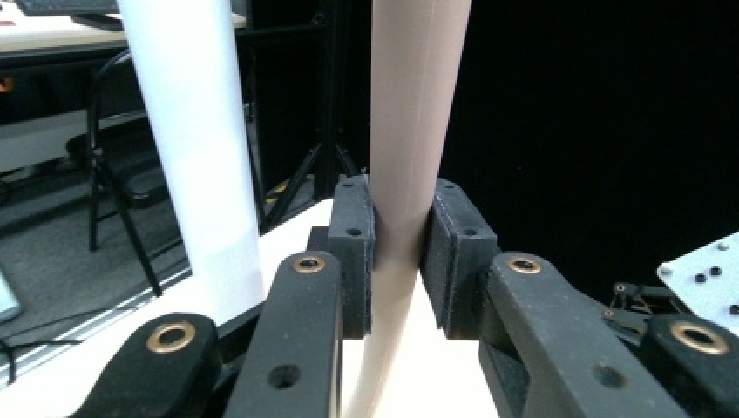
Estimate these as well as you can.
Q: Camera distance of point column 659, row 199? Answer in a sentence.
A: Point column 659, row 199 sits about 988 millimeters away.
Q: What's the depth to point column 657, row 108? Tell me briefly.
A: 899 millimeters.
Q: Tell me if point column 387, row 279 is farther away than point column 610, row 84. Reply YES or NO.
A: NO
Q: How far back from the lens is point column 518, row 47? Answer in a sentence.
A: The camera is 1026 millimeters from point column 518, row 47.
